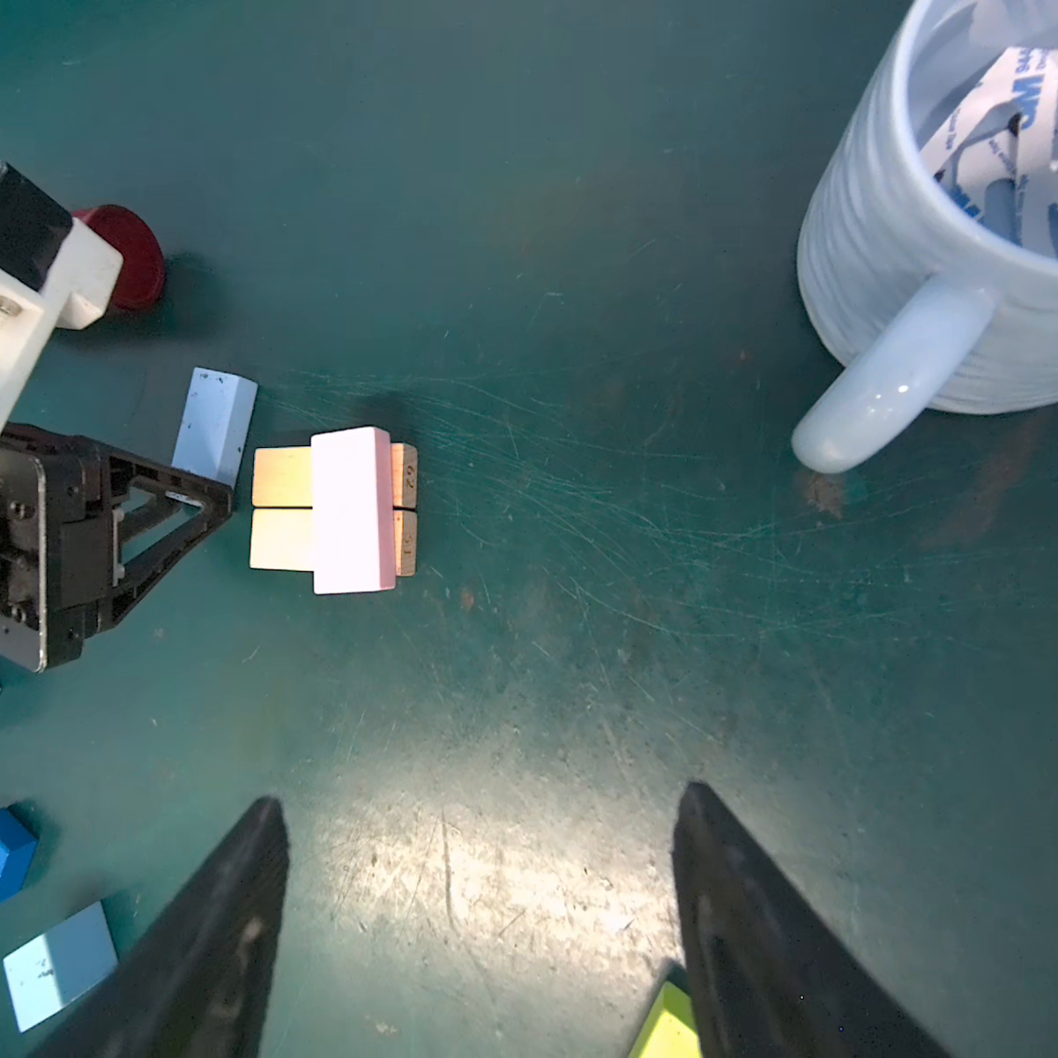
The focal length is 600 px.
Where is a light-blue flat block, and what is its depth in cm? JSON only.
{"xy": [212, 426], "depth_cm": 27.7}
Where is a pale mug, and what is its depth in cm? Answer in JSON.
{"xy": [1041, 230], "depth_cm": 17.9}
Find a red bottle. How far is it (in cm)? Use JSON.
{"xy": [144, 265], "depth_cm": 30.5}
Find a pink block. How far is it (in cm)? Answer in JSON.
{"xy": [353, 508], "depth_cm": 23.3}
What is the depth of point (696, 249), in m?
0.225
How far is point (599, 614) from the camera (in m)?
0.225
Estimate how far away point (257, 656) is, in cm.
27.7
